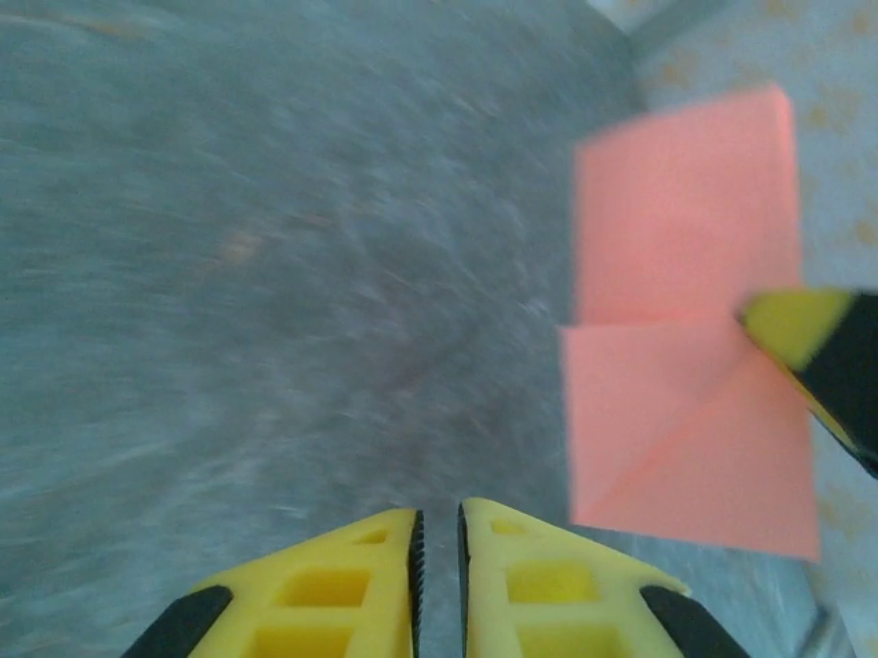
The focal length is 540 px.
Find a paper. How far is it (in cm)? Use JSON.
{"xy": [687, 425], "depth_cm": 22.7}
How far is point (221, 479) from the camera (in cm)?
19.4
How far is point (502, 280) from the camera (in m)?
0.35
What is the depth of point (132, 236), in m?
0.20
